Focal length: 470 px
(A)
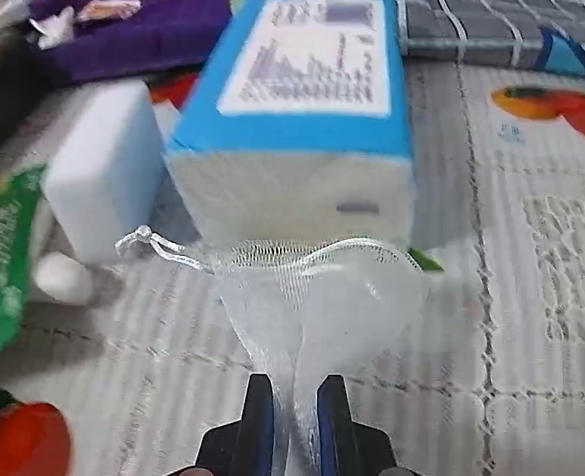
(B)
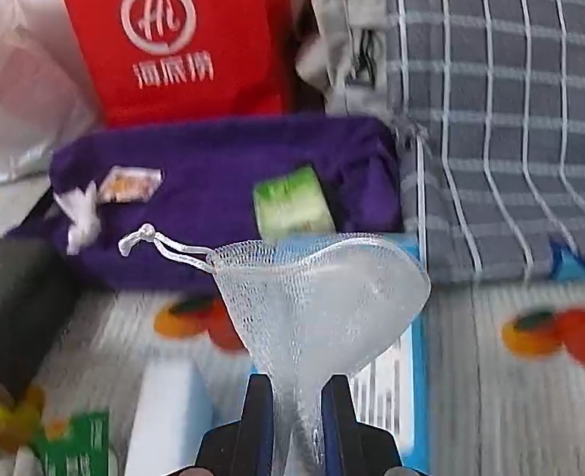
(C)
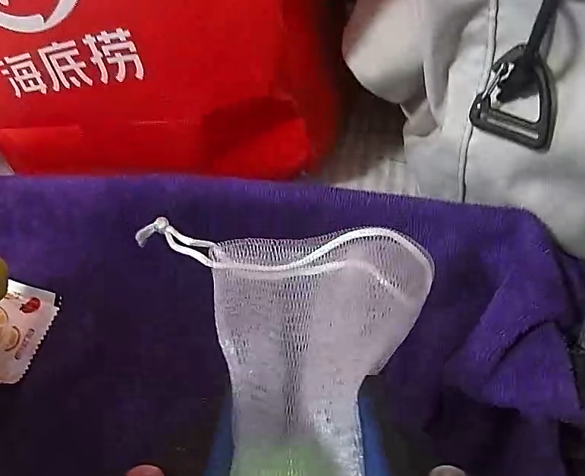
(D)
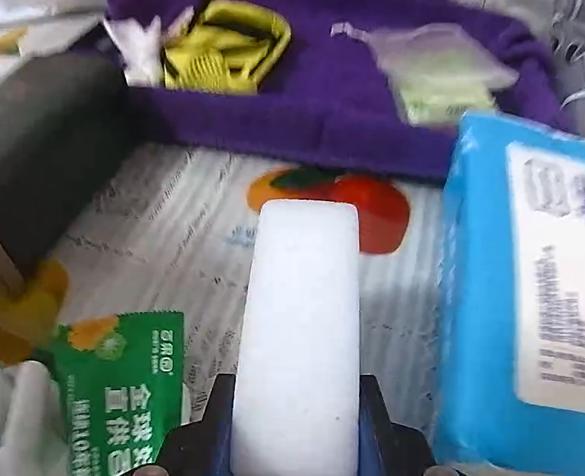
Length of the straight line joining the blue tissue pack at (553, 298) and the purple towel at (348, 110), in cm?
14.0
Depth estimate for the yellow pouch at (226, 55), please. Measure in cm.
29.8
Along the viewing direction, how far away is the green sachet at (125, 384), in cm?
15.3
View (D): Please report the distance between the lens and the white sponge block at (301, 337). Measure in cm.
11.0
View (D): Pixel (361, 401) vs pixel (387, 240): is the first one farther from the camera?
No
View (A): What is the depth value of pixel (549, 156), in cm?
22.1
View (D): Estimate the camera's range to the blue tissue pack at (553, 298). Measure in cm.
13.4
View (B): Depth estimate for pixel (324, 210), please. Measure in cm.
35.2
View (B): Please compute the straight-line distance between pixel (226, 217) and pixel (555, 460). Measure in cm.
32.0
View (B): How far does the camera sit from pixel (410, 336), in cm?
22.8
